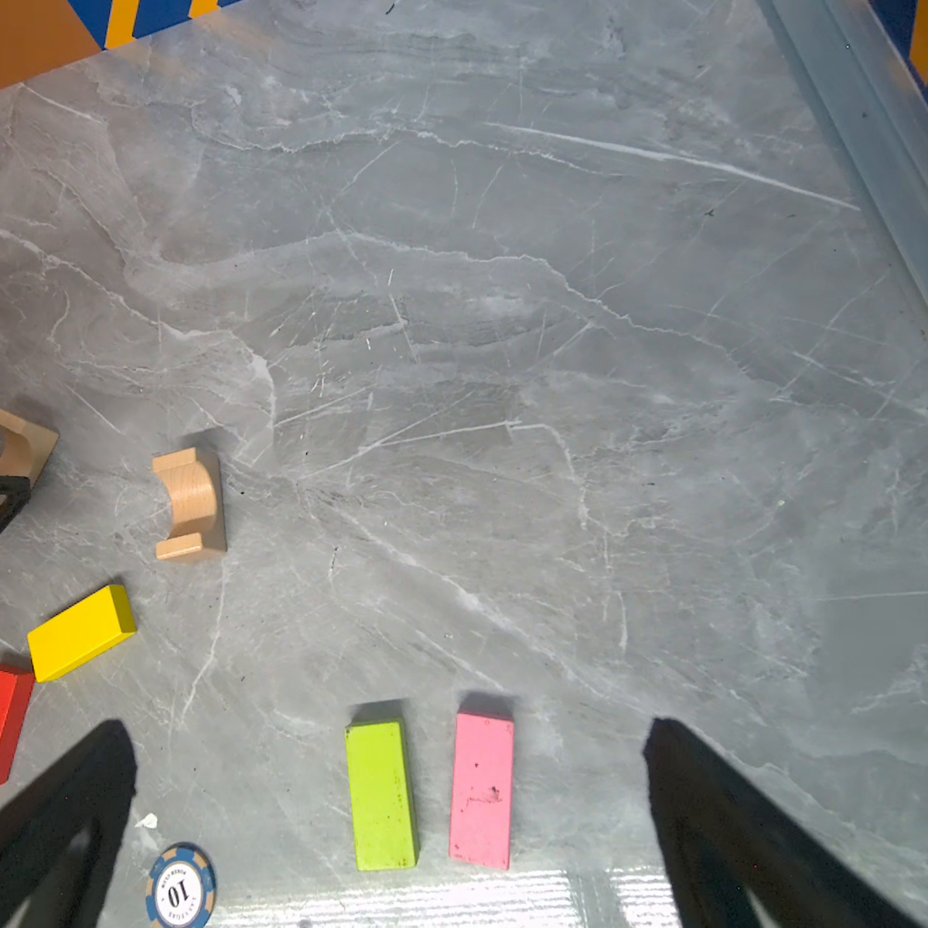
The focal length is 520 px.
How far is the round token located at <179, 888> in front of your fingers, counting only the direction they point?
about 9.0 centimetres
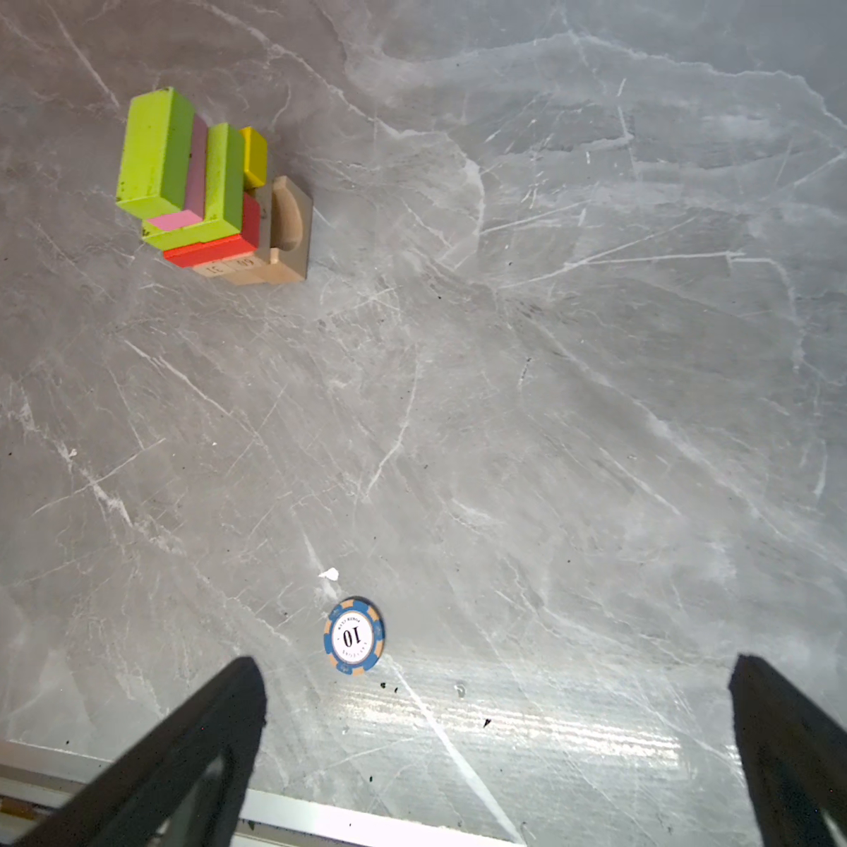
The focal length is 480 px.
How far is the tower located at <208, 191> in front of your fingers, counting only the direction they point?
about 23.9 centimetres
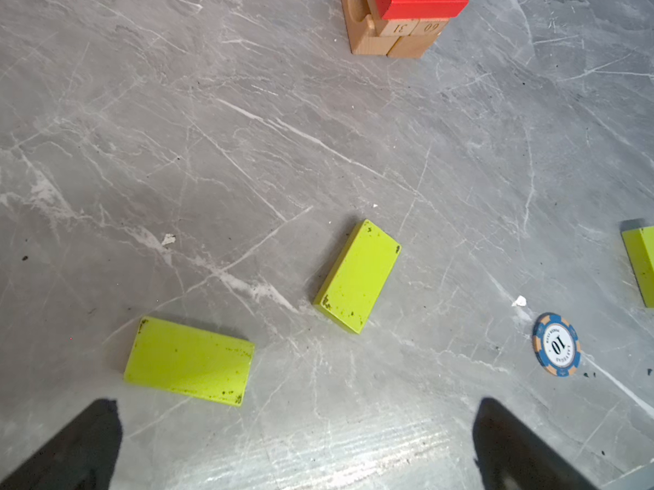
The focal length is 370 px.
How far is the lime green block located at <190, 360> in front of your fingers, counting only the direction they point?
about 7.6 centimetres
